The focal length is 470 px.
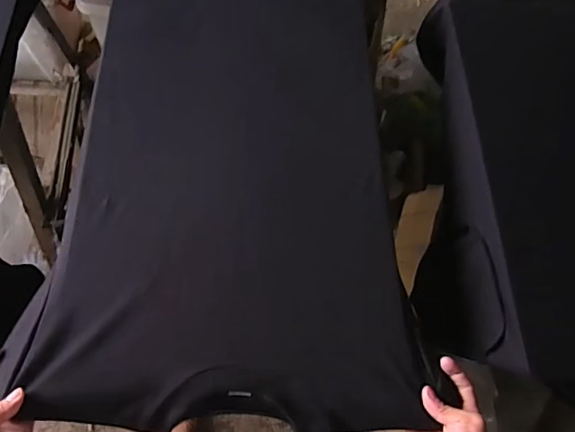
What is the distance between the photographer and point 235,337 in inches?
21.30

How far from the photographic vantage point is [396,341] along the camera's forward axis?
56.4 cm

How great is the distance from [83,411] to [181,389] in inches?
4.19

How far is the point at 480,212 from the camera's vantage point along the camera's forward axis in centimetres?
69.0

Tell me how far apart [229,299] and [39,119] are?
144.5 centimetres

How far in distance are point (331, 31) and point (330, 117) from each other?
0.180 metres

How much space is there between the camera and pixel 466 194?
0.723 metres

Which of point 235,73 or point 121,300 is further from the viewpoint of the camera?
point 235,73

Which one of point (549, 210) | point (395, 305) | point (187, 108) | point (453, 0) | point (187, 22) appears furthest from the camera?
point (549, 210)

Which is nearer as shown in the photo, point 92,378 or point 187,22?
point 92,378

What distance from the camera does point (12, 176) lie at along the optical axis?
120.7 cm

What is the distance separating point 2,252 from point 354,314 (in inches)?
44.90

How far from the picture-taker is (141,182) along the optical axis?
0.607 metres

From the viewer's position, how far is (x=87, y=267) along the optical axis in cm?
53.8

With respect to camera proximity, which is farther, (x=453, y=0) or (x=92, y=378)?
(x=453, y=0)

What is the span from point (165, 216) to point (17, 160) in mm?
799

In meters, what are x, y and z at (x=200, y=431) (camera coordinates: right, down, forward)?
(-0.245, 0.603, 1.280)

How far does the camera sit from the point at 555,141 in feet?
4.085

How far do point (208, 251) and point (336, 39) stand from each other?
1.384ft

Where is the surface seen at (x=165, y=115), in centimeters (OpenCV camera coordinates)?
(-17.4, -14.1, 65.7)

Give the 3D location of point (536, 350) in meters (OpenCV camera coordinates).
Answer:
(0.650, 0.358, 1.307)

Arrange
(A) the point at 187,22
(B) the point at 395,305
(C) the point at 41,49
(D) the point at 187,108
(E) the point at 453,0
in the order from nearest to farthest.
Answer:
(B) the point at 395,305 → (D) the point at 187,108 → (A) the point at 187,22 → (E) the point at 453,0 → (C) the point at 41,49

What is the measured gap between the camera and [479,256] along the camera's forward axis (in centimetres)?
66.5
